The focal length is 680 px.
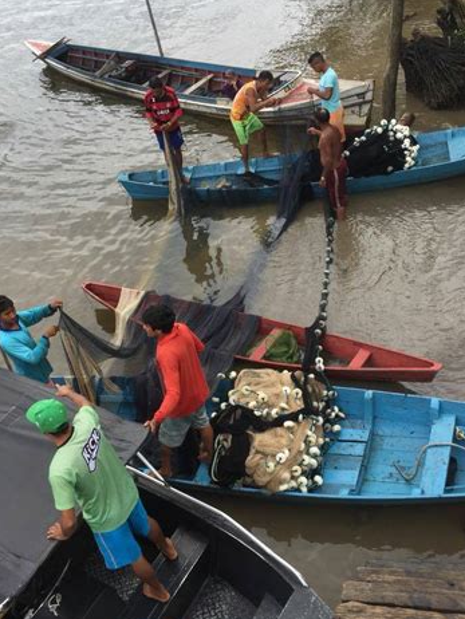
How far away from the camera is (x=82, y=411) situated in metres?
4.94

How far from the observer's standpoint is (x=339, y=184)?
1095 centimetres

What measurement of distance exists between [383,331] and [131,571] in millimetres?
4623

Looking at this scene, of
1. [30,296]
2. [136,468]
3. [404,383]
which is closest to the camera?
[136,468]

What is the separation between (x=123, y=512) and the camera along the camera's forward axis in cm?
498

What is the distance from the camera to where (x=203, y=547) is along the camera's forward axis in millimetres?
5753

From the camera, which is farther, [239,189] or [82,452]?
[239,189]

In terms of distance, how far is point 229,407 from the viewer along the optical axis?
7244mm

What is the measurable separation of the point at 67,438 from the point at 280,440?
273cm

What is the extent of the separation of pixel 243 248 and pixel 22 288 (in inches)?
149

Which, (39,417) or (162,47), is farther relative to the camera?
(162,47)

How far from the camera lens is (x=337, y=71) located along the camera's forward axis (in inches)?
622

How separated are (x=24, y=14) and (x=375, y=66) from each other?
15.1 m

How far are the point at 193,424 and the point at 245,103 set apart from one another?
22.1 ft

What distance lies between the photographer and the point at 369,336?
352 inches

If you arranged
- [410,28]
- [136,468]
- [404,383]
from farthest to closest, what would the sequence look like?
[410,28] → [404,383] → [136,468]

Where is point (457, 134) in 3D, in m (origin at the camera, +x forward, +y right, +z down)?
(11.41, 3.76, -2.92)

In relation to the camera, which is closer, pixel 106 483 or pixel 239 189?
pixel 106 483

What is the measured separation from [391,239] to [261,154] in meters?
3.97

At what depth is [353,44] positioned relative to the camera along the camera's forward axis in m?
17.1

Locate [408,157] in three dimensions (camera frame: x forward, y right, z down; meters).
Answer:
(11.21, 2.88, -2.50)

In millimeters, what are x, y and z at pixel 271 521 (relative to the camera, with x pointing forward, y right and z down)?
(6943, 396, 2167)

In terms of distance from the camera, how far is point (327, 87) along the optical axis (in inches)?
429
